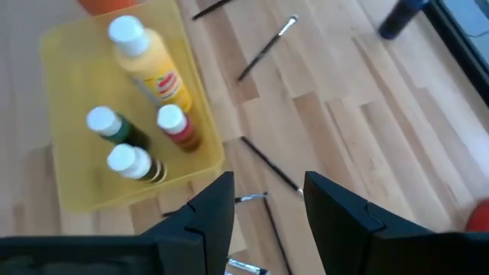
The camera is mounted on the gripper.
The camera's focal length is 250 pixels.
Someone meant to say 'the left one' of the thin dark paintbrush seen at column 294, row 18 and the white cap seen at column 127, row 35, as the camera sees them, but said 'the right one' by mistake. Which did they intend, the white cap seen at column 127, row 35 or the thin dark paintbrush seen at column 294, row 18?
the white cap
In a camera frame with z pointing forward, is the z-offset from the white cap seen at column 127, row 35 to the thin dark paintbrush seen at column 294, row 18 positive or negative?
positive
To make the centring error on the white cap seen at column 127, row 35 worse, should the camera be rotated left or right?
right
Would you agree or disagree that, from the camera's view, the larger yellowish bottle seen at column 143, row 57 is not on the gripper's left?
disagree
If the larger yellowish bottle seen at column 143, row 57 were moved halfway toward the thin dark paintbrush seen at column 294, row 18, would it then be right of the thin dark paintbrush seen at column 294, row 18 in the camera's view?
no
